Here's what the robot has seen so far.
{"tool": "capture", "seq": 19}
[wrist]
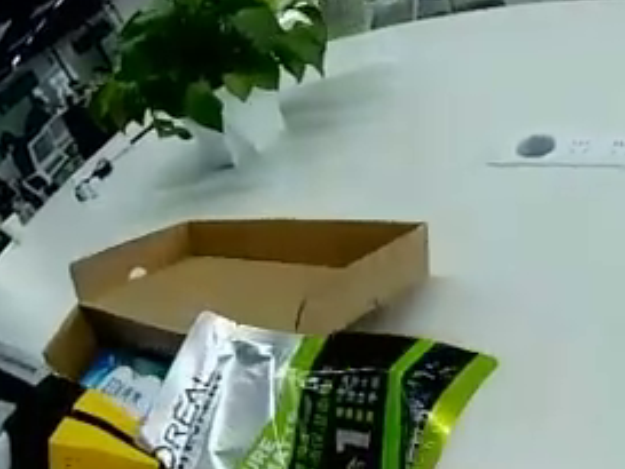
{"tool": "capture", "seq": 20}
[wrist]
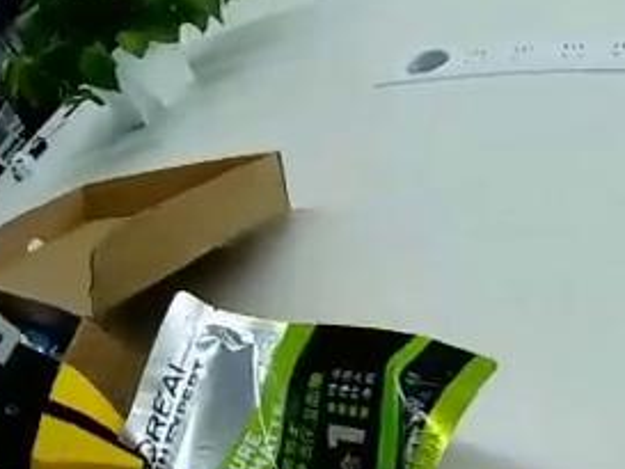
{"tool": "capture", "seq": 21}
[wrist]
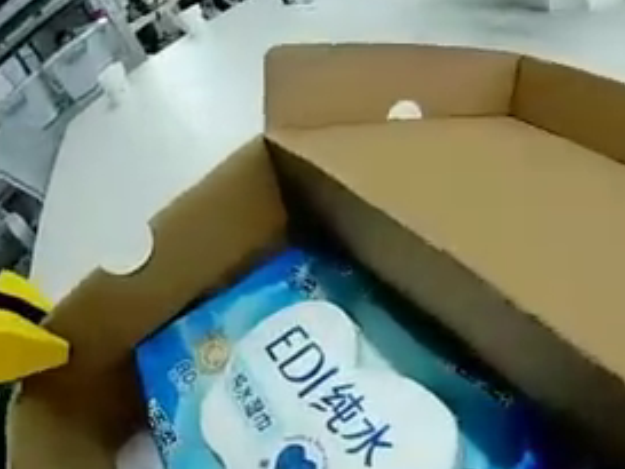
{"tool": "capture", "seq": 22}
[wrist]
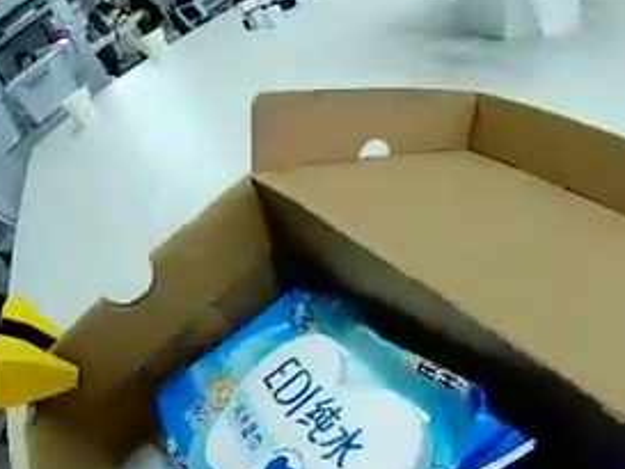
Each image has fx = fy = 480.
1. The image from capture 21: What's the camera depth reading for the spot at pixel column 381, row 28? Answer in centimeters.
55.0 cm
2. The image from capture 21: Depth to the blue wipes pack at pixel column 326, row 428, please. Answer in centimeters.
14.2 cm
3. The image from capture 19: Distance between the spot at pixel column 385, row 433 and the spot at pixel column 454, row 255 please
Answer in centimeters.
25.3 cm
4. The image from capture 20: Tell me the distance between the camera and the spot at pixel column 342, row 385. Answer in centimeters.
15.3 cm
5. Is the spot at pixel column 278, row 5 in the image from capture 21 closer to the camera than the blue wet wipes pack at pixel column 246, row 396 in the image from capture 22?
nope
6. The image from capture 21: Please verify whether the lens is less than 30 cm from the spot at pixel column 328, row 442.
yep
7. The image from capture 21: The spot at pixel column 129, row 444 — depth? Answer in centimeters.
19.6 cm
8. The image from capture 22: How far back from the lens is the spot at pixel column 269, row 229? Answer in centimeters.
23.6 cm
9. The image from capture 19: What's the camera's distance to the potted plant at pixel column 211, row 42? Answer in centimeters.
61.7 cm
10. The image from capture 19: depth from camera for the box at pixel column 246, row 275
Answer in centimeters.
42.5 cm
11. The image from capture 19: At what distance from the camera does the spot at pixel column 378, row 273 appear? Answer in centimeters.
28.9 cm
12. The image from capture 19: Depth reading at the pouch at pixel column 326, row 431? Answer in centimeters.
15.6 cm
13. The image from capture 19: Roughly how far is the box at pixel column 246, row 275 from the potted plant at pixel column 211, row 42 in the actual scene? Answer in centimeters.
36.5 cm
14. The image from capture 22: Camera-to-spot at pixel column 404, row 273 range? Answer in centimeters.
14.0 cm
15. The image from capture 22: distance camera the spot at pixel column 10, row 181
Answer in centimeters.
95.4 cm
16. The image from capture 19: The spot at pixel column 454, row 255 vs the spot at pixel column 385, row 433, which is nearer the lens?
the spot at pixel column 385, row 433
